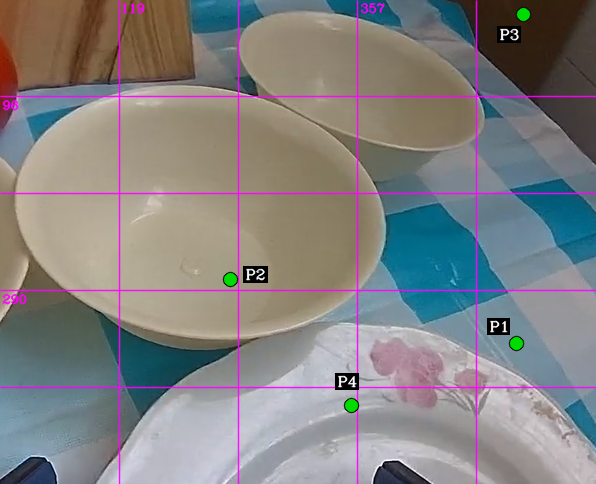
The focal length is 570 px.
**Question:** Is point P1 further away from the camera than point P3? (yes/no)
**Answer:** no

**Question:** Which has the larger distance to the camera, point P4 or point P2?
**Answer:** That would be point P2.

